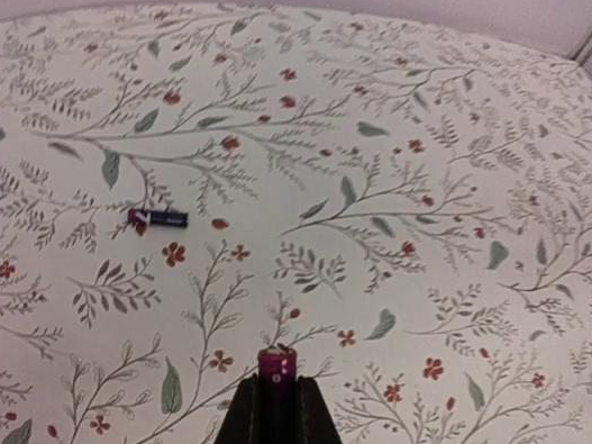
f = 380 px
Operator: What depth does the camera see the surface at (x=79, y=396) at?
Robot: approximately 19.4 centimetres
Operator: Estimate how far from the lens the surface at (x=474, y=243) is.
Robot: approximately 30.4 centimetres
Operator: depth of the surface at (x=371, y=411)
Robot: approximately 22.6 centimetres
